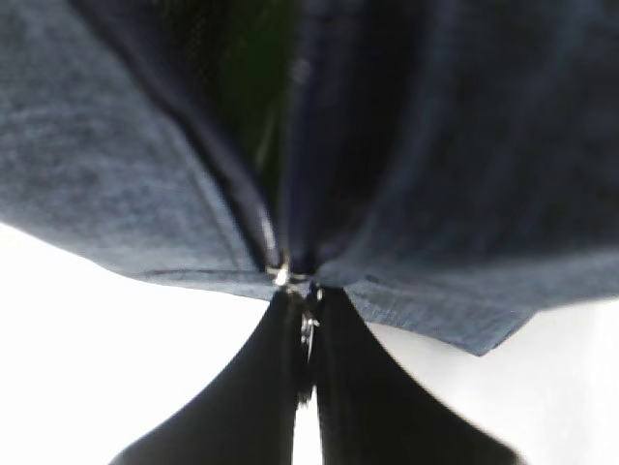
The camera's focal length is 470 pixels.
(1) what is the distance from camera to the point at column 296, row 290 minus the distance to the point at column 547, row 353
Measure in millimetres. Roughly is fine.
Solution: Estimated -59 mm.
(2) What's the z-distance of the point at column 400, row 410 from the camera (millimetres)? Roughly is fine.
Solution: Somewhere near 68 mm.
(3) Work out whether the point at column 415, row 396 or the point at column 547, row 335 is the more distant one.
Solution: The point at column 547, row 335 lies farther out.
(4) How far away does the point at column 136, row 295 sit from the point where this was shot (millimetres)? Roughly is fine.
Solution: Roughly 193 mm from the viewpoint.
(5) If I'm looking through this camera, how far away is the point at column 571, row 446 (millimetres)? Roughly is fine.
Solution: 156 mm from the camera.
